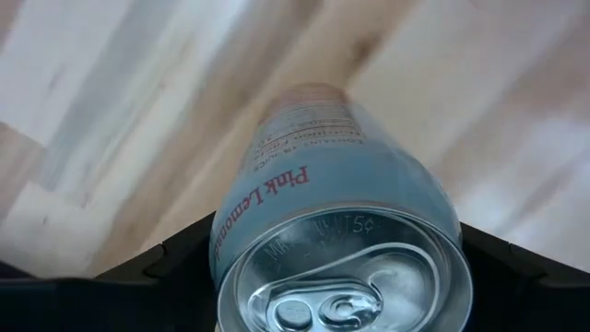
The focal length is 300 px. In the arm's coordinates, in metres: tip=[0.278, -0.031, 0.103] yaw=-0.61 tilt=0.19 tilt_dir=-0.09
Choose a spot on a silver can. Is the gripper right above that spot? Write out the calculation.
Silver can: pixel (336, 257)
Going straight down, the gripper lands at: (325, 221)
Error right in the image ≈ -0.005 m (as if seen from straight overhead; perspective puts the point's pixel right of the landing spot)
Error up in the image ≈ 0.006 m (as if seen from straight overhead; perspective puts the point's pixel below the landing spot)
Image right, in the arm's axes = (cos(yaw), sin(yaw)) = (cos(-0.61), sin(-0.61)) = (0.820, -0.573)
Image up, in the arm's axes = (-sin(yaw), cos(yaw)) = (0.573, 0.820)
Move = error right × image right + error up × image up = -0.005 × (0.820, -0.573) + 0.006 × (0.573, 0.820) = (-0.001, 0.008) m
New position = tip + move = (0.278, -0.031) + (-0.001, 0.008) = (0.277, -0.023) m
Distance to move = √((-0.001)² + 0.008²) = 0.008 m
Lined up (within 0.02 m)? 0.008 < 0.02, so yes
